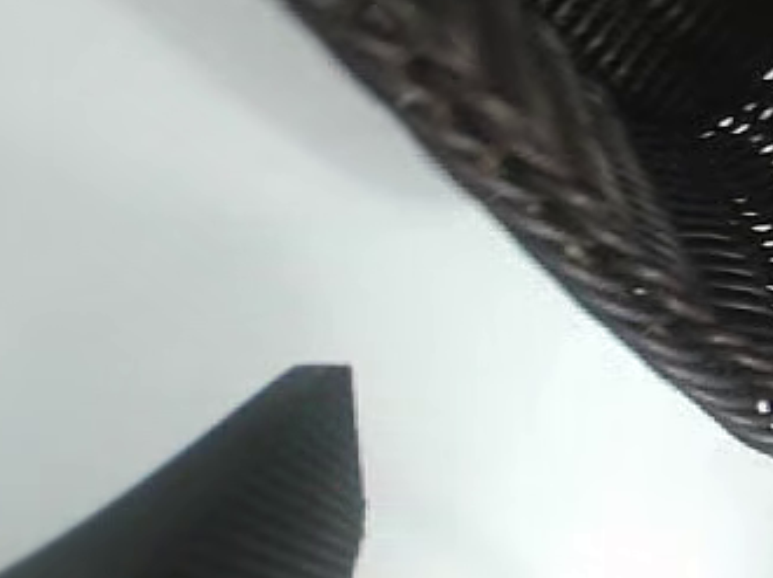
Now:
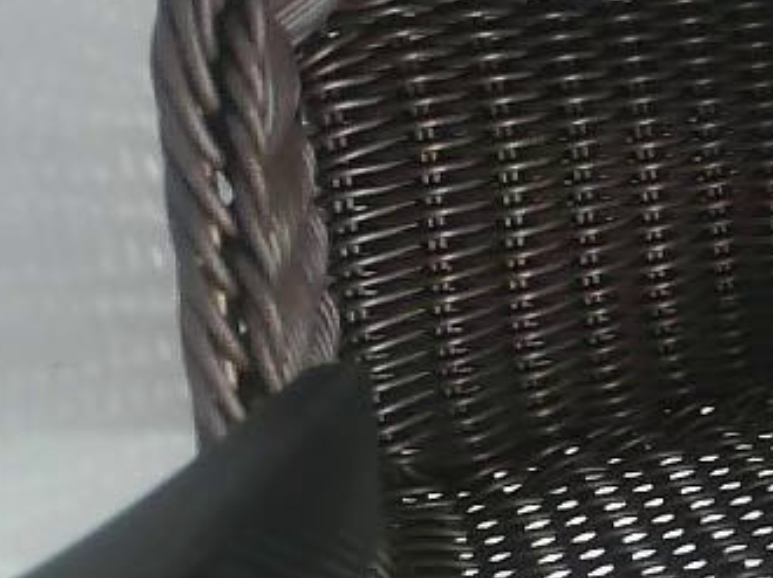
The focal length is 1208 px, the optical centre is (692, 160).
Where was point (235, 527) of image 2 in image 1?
on the gripper
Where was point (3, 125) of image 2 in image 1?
out of view
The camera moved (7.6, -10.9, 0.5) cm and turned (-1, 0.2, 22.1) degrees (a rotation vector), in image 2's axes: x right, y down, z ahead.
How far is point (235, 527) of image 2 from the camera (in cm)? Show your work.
In image 1: it moves with the camera, so can't triangulate
Depth by eye ~ 8.4 cm
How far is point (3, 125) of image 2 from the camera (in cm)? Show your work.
In image 1: out of view, so can't triangulate
Depth by eye ~ 25.2 cm
